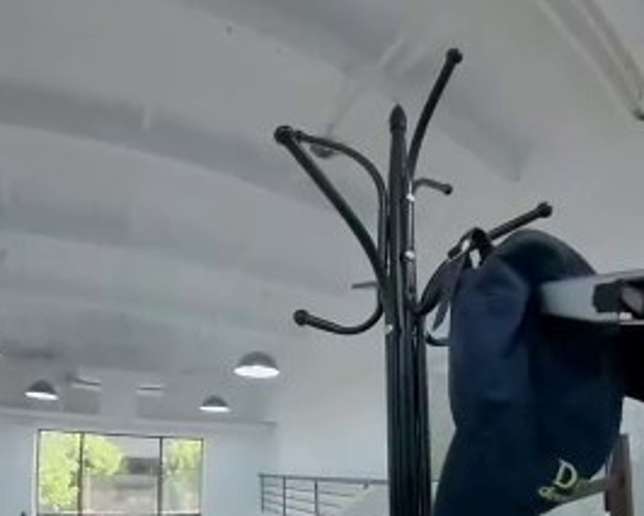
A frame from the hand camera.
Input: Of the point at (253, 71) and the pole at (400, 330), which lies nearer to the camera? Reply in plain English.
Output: Of the two, the point at (253, 71) and the pole at (400, 330), the one nearest the camera is the pole at (400, 330).
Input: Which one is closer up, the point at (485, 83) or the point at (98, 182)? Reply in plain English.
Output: Comparing the point at (485, 83) and the point at (98, 182), the smaller distance from the camera belongs to the point at (485, 83).
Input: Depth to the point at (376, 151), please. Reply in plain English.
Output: In this image, the depth of the point at (376, 151) is roughly 3.3 m.
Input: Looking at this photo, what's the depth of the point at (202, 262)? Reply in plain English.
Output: The point at (202, 262) is at a depth of 4.6 m.
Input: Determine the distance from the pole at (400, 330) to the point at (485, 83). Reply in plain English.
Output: The distance of the pole at (400, 330) from the point at (485, 83) is about 2.7 m.
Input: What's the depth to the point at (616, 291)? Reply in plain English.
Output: The distance from the camera to the point at (616, 291) comes out to 0.2 m.
